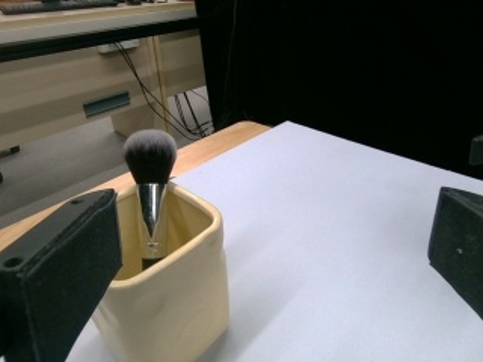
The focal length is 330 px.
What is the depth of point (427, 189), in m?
0.405
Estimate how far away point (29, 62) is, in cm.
115.5
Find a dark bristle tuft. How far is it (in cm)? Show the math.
Location: (150, 144)
Opposite edges: (150, 130), (150, 183)
Apparent span = 183 - 130 = 53 px
Physical span ~ 3.5 cm
Depth = focal length * physical span / apparent span = 330 * 3.5 / 53 = 21.8 cm
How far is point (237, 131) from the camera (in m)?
0.606
